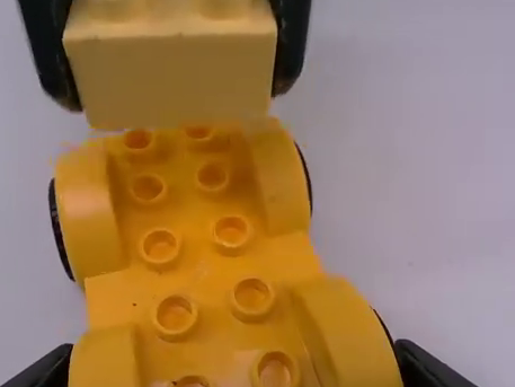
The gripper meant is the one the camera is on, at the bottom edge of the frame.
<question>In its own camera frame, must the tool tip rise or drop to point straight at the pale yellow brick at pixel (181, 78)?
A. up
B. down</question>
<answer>A</answer>
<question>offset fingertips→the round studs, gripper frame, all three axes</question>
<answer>left: 12 millimetres / up: 16 millimetres / back: 3 millimetres</answer>
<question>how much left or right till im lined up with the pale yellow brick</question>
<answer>left: 9 millimetres</answer>
